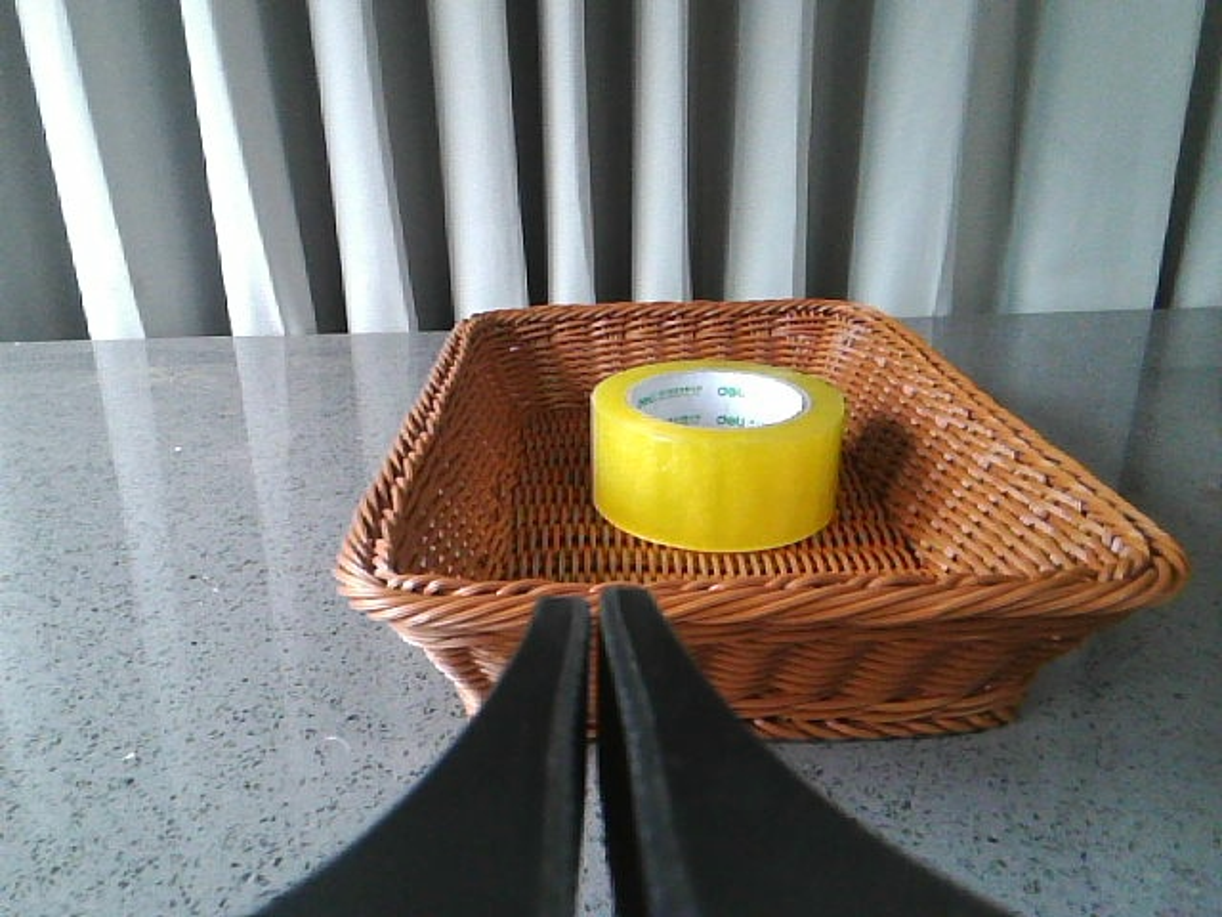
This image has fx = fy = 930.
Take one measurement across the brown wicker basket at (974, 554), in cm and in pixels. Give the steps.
Actual size ≈ 24.6 cm
Opposite edges: (354, 518), (1146, 518)
Size in pixels = 1146 - 354 = 792 px
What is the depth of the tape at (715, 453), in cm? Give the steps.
Actual size ≈ 10.7 cm
Opposite edges: (592, 456), (839, 456)
Size in pixels = 839 - 592 = 247 px
Distance from the camera = focal length · actual size / size in pixels = 930 · 10.7 / 247 = 40.3 cm
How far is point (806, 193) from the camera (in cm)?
75.4
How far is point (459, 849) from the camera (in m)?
0.064
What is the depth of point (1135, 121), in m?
0.722
